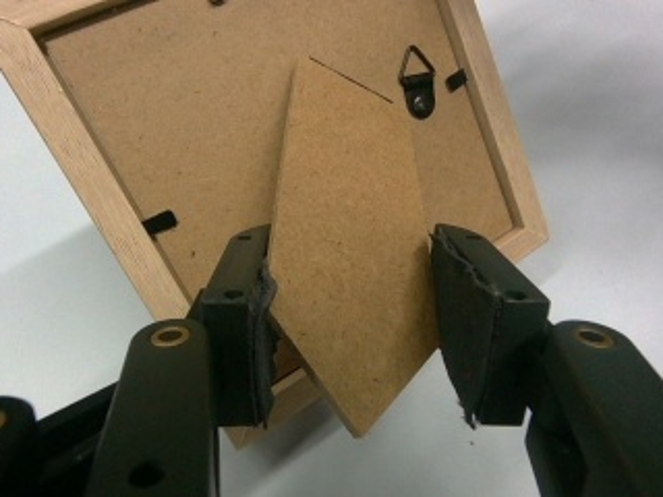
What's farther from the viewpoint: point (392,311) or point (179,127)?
Point (179,127)
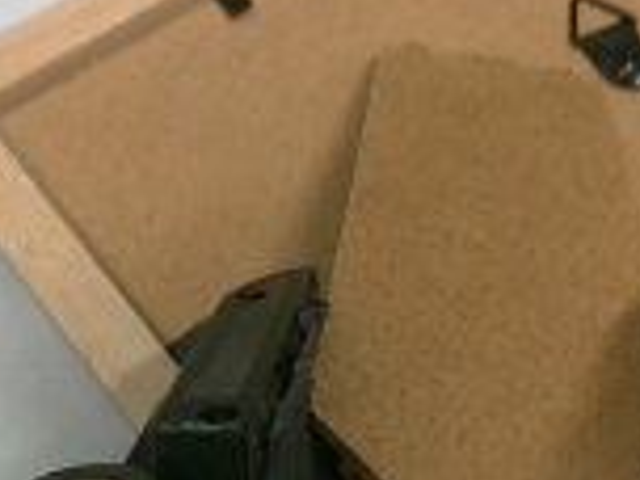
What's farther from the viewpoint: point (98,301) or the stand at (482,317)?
Point (98,301)
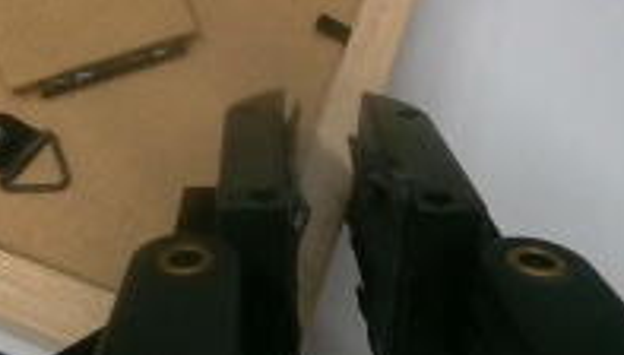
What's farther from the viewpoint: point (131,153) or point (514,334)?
Point (131,153)
